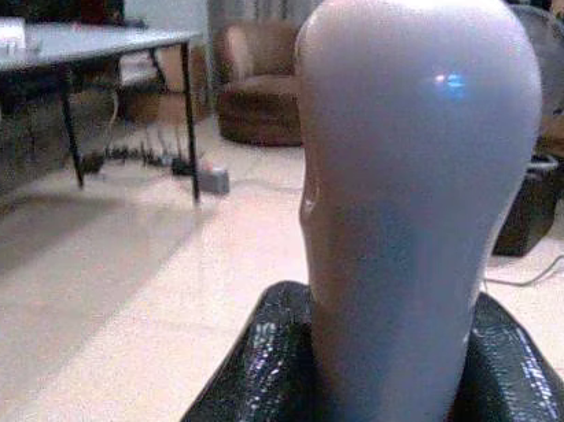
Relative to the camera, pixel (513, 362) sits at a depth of sixty-five millimetres.
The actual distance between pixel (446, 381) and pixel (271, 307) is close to twenty-four millimetres.
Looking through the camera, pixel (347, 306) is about sixty-one millimetres away.
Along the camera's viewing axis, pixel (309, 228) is sixty-three millimetres out.
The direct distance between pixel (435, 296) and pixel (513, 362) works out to seventeen millimetres.
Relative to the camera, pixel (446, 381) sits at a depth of sixty-three millimetres.
